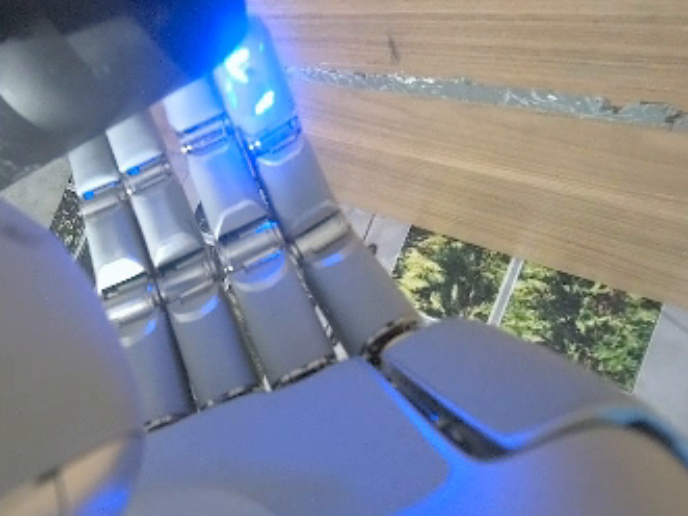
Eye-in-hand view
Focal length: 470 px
> Figure out whether the spot at pixel 346,63 or the spot at pixel 622,82 is nearer the camera.
spot at pixel 622,82
> Estimate how far from the lens the spot at pixel 545,67 is. Give it in inches. Leave out the unit.
10.5
> Tell me: the spot at pixel 510,32 or the spot at pixel 379,188, which is nearer the camera?
spot at pixel 510,32
> What is the depth value of the spot at pixel 321,13, in inches? Leave out the unit.
11.4
> Give me the range from the camera to the spot at pixel 564,57. Give it in inches. Leave out the unit.
10.1
